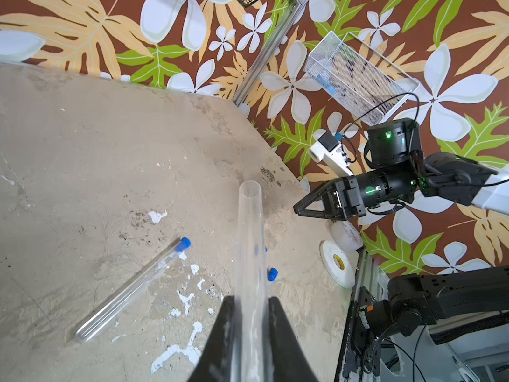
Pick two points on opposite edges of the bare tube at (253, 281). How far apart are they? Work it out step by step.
Actual size ≈ 1.2 cm
Edge pixels: (237, 281), (266, 281)
Apparent size = 266 - 237 = 29 px
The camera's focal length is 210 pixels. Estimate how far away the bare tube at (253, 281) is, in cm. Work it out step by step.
Distance = focal length * actual size / apparent size = 210 * 1.2 / 29 = 8.7 cm
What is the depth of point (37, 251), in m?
0.228
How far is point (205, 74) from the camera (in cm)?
69.7
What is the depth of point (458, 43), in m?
0.536
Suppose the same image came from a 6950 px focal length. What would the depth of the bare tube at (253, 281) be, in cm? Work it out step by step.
Distance = focal length * actual size / apparent size = 6950 * 1.2 / 29 = 287.6 cm
